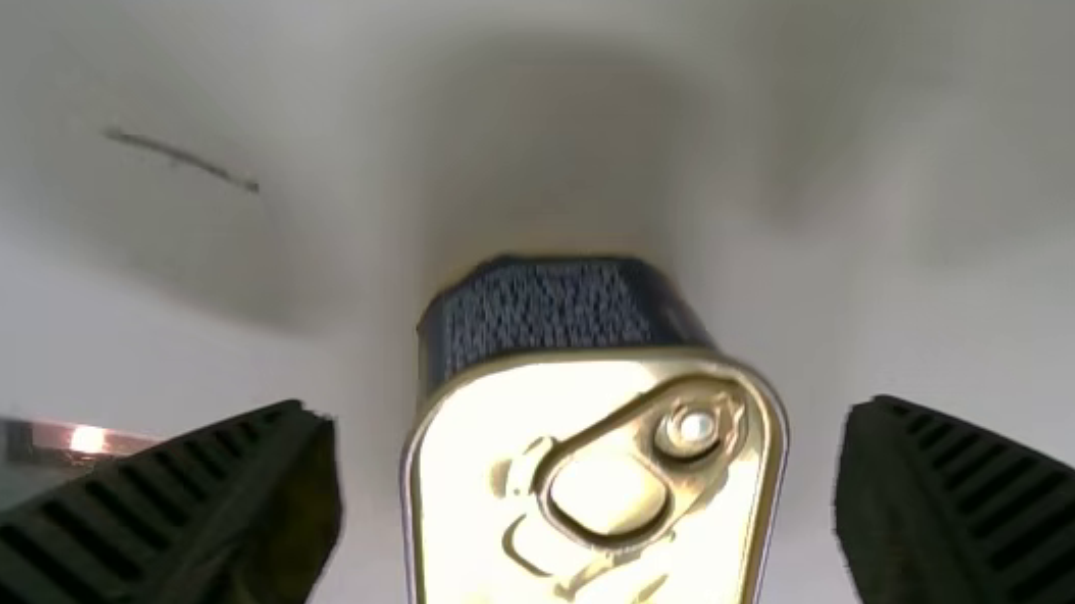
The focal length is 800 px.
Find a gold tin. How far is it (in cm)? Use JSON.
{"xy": [539, 588], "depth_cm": 11.5}
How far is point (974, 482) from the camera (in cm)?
9.4
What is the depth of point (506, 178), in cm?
13.6
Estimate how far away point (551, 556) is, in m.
0.11
